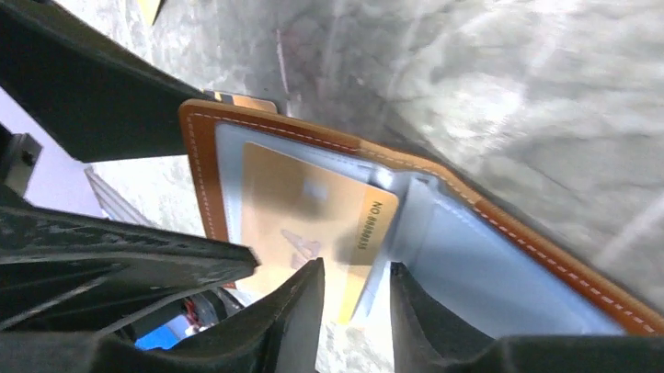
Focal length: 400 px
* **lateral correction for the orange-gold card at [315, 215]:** Left
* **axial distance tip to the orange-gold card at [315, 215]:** 0.005 m
